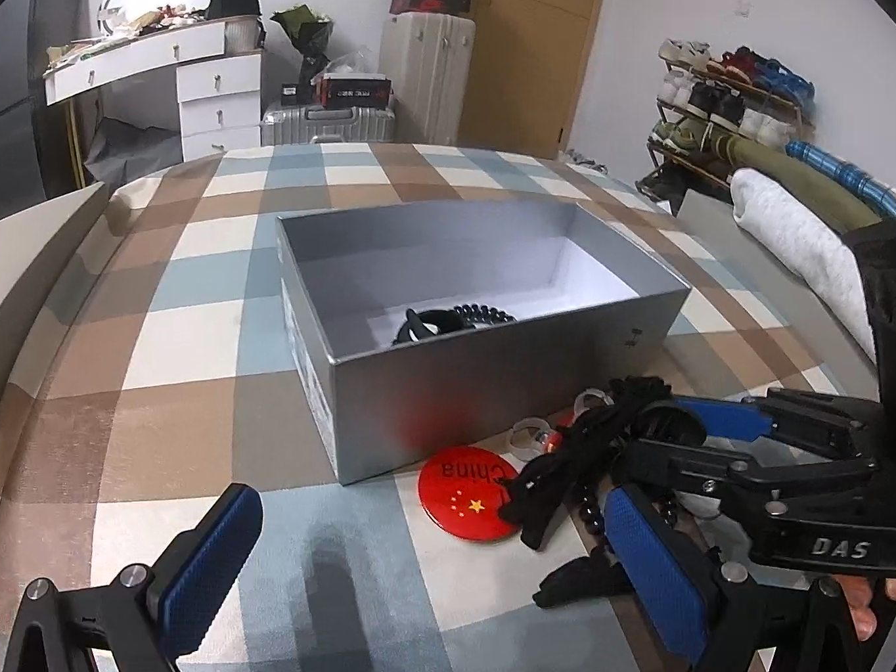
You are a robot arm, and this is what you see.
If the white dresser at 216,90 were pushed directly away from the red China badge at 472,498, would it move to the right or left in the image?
Left.
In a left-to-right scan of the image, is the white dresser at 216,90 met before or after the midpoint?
Before.
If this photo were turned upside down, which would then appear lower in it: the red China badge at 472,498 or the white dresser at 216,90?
The white dresser.
